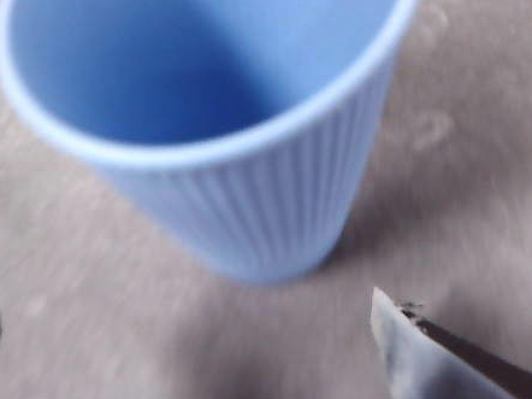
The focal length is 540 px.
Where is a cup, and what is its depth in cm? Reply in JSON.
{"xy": [207, 59], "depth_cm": 16.6}
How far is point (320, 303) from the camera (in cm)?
17.6
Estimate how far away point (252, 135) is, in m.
0.084
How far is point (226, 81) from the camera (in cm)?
17.4
